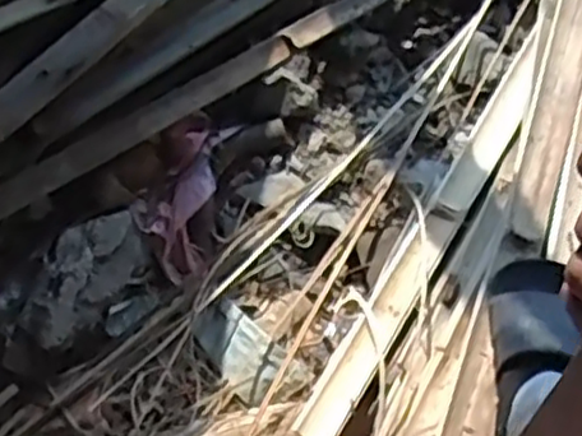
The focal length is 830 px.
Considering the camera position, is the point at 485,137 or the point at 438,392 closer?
the point at 438,392

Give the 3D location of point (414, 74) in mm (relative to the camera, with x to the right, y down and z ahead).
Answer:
(164, -192, 1112)

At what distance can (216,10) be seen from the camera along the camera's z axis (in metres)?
1.039

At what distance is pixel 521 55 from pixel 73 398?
2.250 ft

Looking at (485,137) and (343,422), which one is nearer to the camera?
(343,422)

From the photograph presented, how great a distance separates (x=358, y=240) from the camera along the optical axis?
100.1 cm

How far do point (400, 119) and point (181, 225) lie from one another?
316 millimetres

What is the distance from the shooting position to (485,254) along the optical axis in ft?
3.001

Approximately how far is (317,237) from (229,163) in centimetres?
14.2

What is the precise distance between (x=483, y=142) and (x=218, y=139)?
321 mm

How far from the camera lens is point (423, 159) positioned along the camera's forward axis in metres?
1.040

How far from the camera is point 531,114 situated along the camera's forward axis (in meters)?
0.997

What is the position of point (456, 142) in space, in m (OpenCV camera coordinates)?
(0.215, -0.099, 1.082)

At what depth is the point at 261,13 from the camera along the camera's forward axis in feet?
3.459

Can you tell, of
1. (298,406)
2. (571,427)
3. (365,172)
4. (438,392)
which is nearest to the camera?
(571,427)

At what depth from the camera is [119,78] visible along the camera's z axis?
1.000 metres

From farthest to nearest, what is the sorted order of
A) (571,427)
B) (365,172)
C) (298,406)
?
(365,172)
(298,406)
(571,427)

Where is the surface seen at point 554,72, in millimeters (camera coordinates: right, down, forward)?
(322, -179, 1019)

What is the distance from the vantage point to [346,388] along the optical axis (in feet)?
2.870

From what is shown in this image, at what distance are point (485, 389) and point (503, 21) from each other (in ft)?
1.891

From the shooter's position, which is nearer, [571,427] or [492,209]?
[571,427]

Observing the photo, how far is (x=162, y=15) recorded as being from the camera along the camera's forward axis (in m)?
1.034

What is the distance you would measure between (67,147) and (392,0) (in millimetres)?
454
